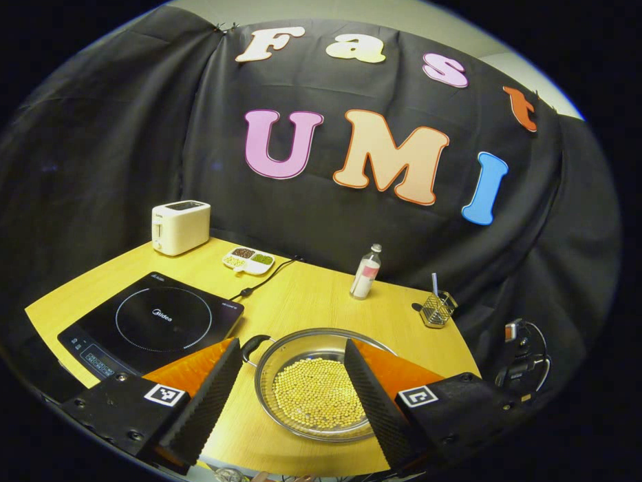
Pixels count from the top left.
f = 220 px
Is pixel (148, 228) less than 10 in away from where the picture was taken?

no

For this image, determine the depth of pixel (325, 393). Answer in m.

0.286 m

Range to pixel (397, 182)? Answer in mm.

660 mm

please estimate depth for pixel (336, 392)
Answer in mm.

291 mm

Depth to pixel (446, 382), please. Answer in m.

0.070 m

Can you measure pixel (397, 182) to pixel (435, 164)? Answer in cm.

15.1 cm

